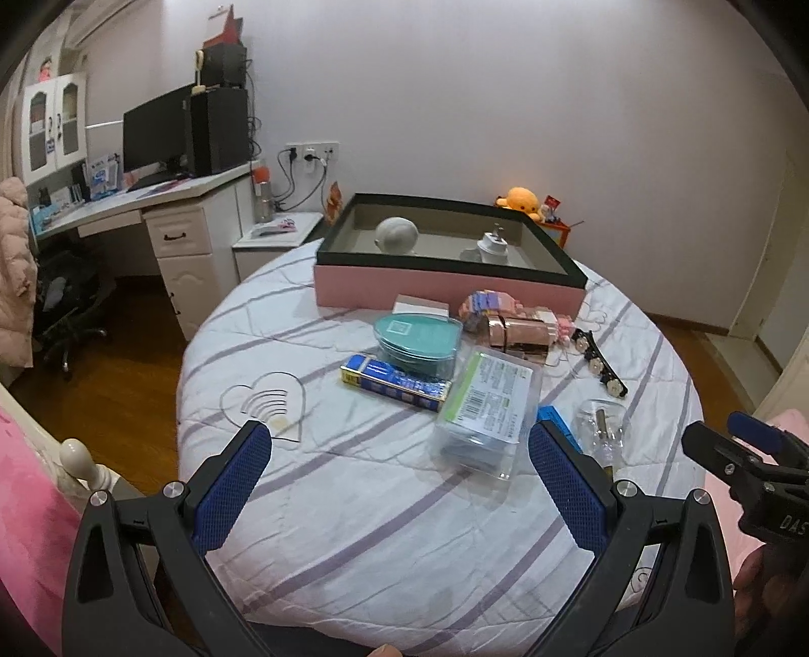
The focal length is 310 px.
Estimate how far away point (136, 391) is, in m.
0.993
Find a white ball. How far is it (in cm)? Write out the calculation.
Location: (397, 233)
Endpoints: (375, 235), (418, 235)
Apparent size = 418 - 375 = 43 px
Actual size: about 4.6 cm
Distance from the camera = focal length * actual size / apparent size = 310 * 4.6 / 43 = 33.2 cm
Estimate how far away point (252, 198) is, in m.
1.187
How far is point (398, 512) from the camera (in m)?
0.153
